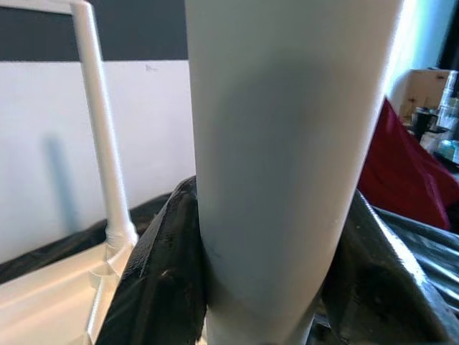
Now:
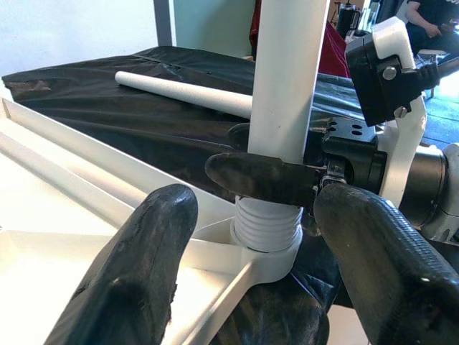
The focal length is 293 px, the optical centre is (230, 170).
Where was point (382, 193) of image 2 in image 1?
out of view
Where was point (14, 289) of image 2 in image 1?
out of view
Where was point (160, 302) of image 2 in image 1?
on the gripper
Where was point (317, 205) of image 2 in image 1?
on the gripper
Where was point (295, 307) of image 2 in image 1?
out of view
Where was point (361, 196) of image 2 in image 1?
on the gripper
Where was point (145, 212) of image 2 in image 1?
on the gripper
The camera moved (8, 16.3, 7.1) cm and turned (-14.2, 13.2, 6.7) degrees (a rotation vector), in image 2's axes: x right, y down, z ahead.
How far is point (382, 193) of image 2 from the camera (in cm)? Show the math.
Match in image 1: out of view, so can't triangulate
Depth by eye ~ 15.4 cm
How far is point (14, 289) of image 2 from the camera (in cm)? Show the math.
Match in image 1: out of view, so can't triangulate
Depth by eye ~ 19.7 cm
